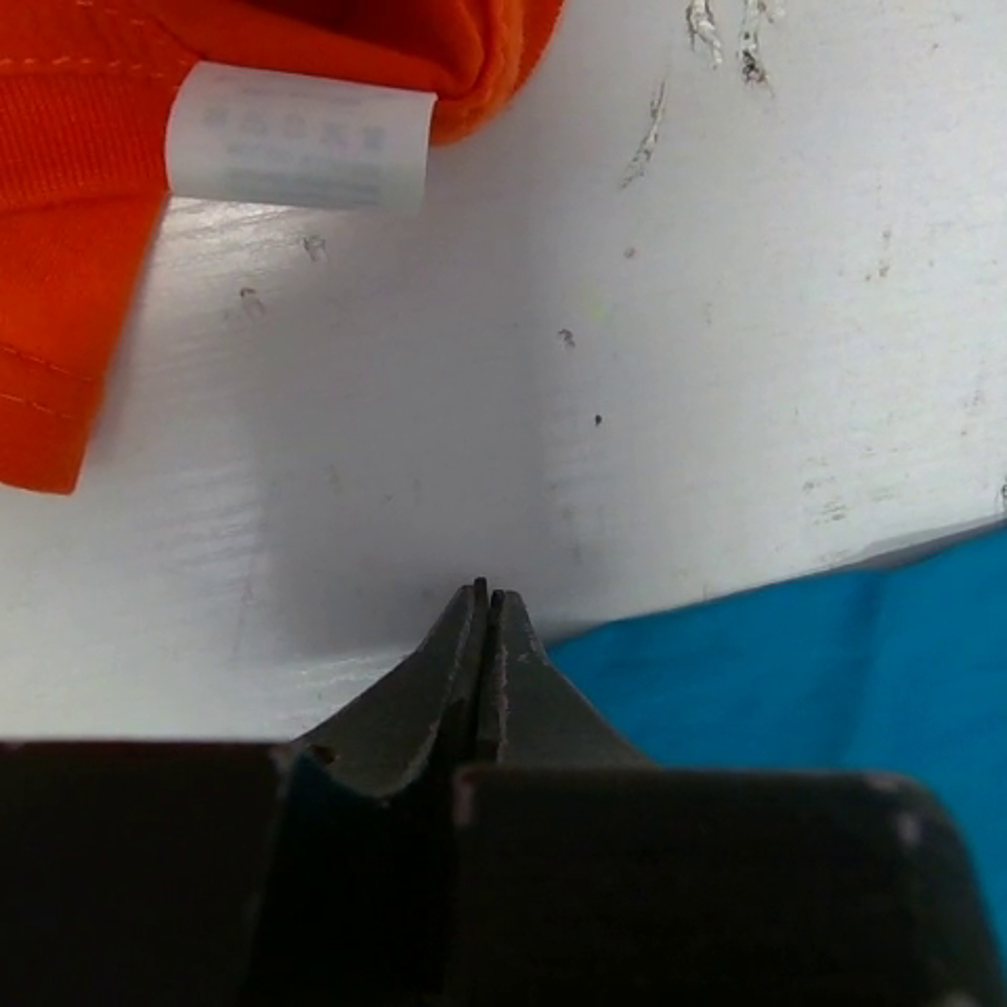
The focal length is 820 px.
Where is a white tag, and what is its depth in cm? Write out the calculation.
Position in the image: (256, 135)
Edges: (169, 126), (425, 159)
Size in pixels = sqrt((425 - 169)^2 + (159 - 126)^2) = 258 px
True size: about 2.5 cm
Distance = focal length * true size / size in pixels = 820 * 2.5 / 258 = 7.9 cm
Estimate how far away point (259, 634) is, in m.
0.149
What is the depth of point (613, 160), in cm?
12.5
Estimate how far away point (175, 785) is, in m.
0.033
